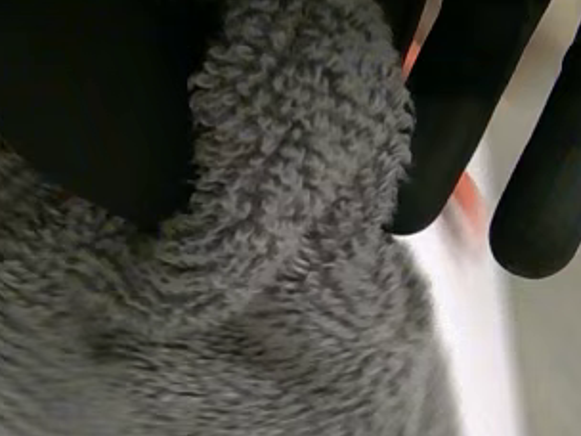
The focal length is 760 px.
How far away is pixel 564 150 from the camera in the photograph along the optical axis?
0.431 ft

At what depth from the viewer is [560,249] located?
0.438 feet

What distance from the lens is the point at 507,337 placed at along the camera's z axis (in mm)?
698

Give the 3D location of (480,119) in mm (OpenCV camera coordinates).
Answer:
(36, -18, 142)

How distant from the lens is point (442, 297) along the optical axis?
0.55 m

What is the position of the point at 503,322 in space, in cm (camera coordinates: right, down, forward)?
(20.0, 9.8, 69.9)

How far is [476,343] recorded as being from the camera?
0.60 meters

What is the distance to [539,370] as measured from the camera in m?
0.68

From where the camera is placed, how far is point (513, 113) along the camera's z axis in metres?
0.84

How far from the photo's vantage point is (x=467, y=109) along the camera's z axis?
13.9cm

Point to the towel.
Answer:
(274, 88)
